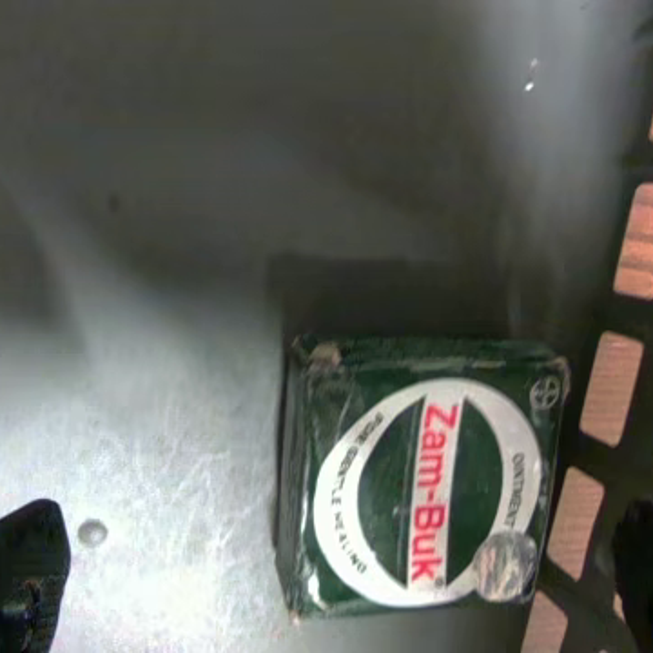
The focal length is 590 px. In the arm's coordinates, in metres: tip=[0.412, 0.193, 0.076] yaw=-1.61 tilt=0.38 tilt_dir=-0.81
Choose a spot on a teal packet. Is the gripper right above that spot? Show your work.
Teal packet: pixel (418, 452)
Going straight down, the gripper lands at: (287, 450)
Offset right in the picture ≈ 0.029 m
Offset up in the picture ≈ -0.002 m
Picture right, in the arm's axes = (cos(yaw), sin(yaw)) = (cos(-1.61), sin(-1.61)) = (-0.039, -0.999)
Picture up, in the arm's axes = (-sin(yaw), cos(yaw)) = (0.999, -0.039)
Move = offset right · picture right + offset up · picture up = 0.029 · (-0.039, -0.999) + (-0.002) · (0.999, -0.039) = (-0.003, -0.029) m
Goal = tip + move = (0.412, 0.193) + (-0.003, -0.029) = (0.409, 0.164) m
Distance to move = √((-0.003)² + (-0.029)²) = 0.029 m
Lined up (within 0.02 m)? 0.029 ≥ 0.02, so no
